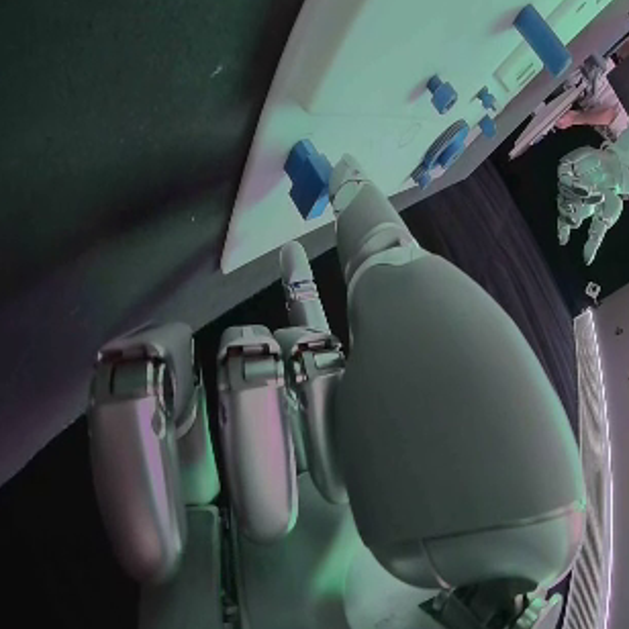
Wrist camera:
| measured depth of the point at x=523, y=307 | 129.8 centimeters |
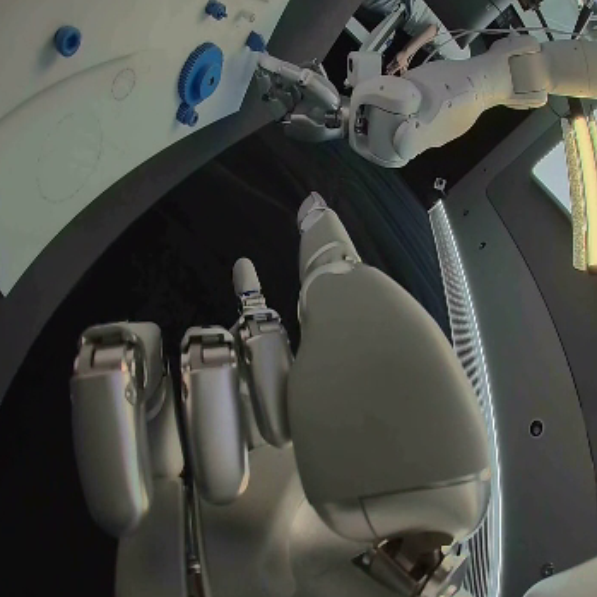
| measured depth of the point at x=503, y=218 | 143.0 centimeters |
